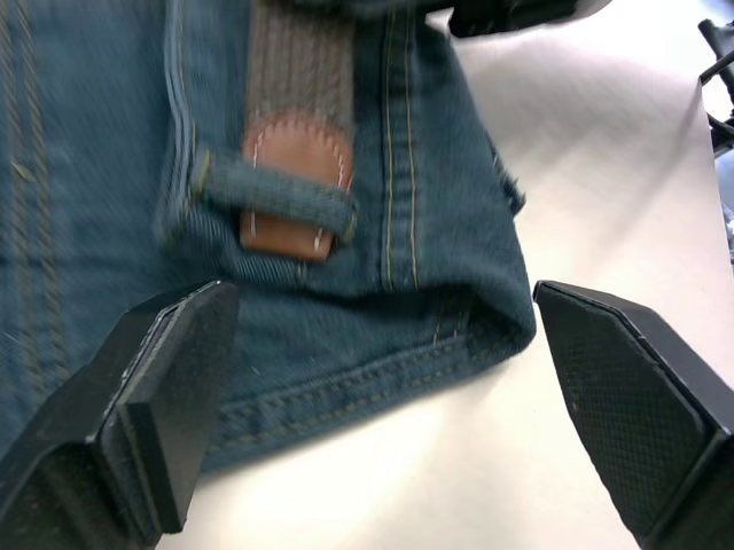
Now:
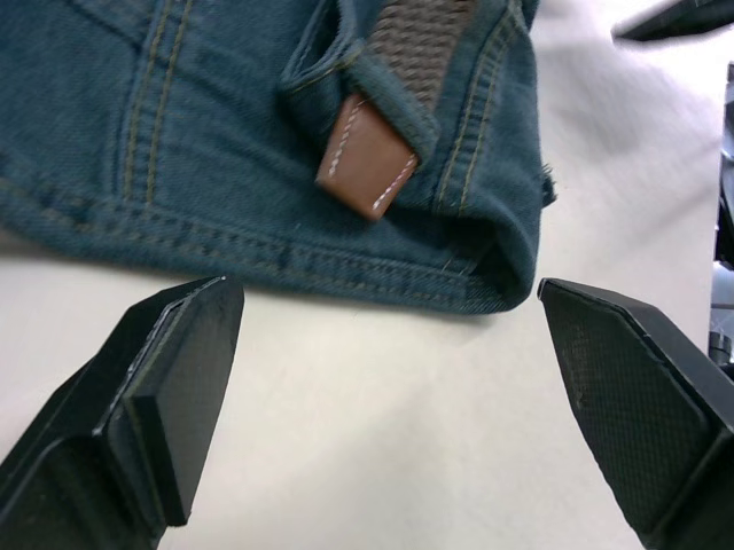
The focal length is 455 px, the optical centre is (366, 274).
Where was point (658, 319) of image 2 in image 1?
on the gripper
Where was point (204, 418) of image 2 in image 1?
on the gripper
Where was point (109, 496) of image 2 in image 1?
on the gripper
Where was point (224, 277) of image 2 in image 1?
on the gripper
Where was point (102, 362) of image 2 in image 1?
on the gripper
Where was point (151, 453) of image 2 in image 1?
on the gripper
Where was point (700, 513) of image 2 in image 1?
on the gripper
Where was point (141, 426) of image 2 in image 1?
on the gripper
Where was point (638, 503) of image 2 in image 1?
on the gripper
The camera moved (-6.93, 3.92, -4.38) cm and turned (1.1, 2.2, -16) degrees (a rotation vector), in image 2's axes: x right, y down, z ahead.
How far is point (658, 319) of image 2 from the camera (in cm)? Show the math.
Same point in image 1: it moves with the camera, so can't triangulate
Depth ≈ 7.1 cm
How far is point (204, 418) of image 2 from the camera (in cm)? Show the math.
Same point in image 1: it moves with the camera, so can't triangulate
Depth ≈ 7.6 cm
